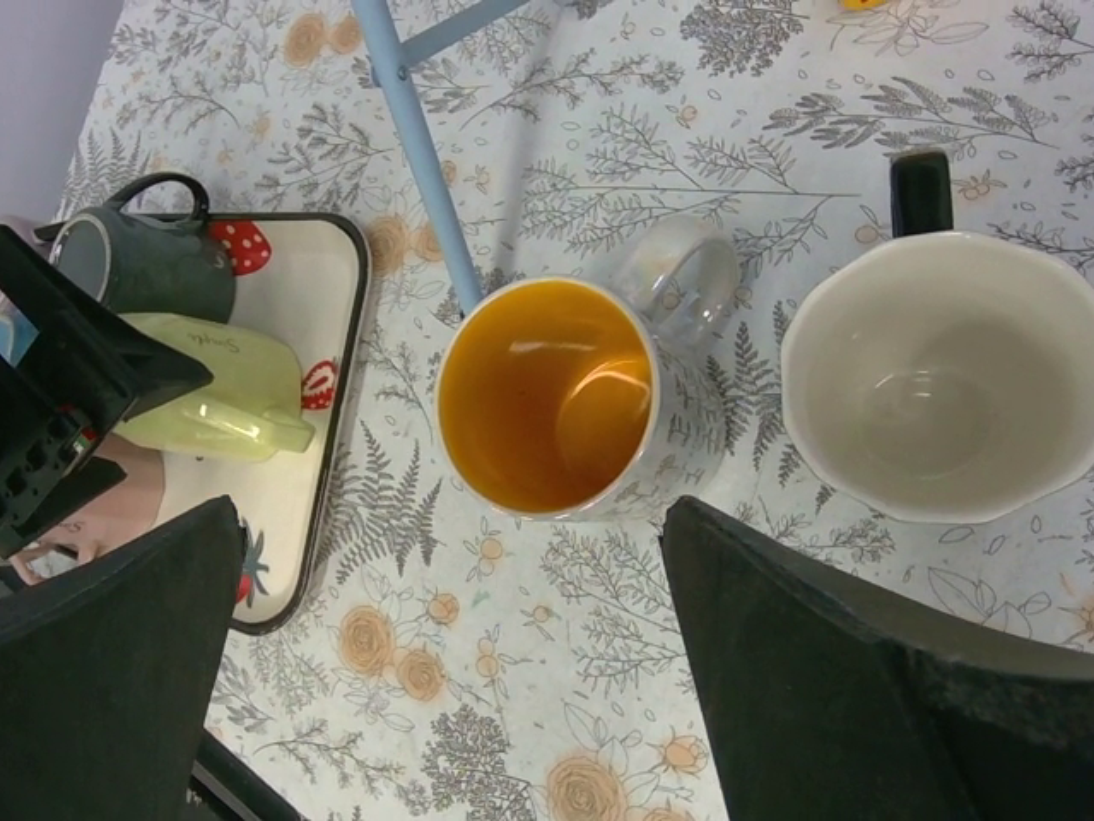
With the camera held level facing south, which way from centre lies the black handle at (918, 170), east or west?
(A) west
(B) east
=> A
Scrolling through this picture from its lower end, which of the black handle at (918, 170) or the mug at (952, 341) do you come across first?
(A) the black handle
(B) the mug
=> B
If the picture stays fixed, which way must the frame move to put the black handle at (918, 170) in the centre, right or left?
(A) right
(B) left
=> A
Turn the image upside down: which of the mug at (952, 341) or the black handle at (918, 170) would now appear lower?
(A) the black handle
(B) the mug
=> A
